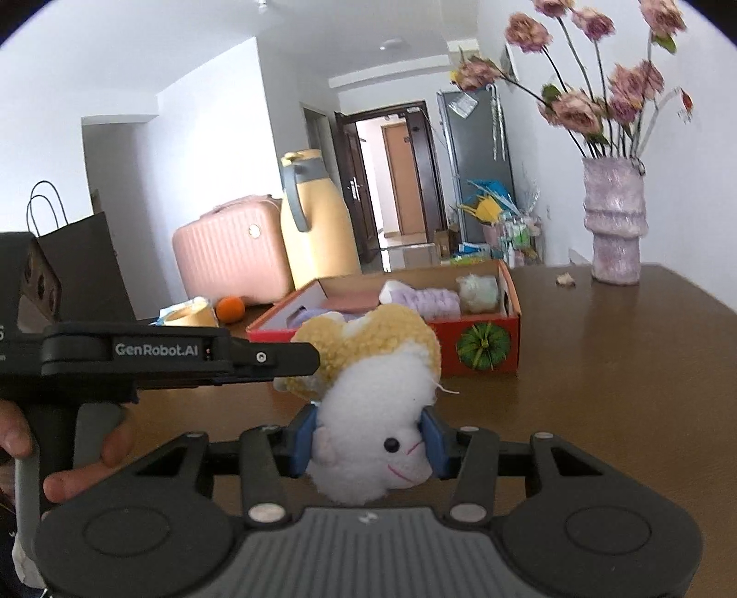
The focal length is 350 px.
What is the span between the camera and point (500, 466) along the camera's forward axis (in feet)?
0.299

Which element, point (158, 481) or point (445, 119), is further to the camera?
point (445, 119)

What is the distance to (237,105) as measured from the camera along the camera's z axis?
2487mm

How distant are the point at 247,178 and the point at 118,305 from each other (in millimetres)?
2651

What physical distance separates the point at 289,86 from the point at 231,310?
10.864ft

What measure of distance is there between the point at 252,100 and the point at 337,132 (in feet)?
5.612

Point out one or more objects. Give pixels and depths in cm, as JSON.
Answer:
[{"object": "black bag", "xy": [83, 267], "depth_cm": 49.3}]

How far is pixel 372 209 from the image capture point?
4.764 m

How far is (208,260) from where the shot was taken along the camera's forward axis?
73.4 cm

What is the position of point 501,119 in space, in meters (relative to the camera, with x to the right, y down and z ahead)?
(1.182, -1.878, 2.469)

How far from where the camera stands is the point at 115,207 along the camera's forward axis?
3250 millimetres

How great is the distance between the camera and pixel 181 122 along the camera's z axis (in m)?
2.644

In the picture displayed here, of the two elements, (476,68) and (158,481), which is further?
(476,68)

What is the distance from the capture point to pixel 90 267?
50.9 centimetres

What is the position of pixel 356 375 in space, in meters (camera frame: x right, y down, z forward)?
(-0.006, 0.021, 0.158)

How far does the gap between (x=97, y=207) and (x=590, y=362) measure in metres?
5.199

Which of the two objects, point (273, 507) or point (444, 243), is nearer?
point (273, 507)

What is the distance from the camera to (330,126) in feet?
12.559
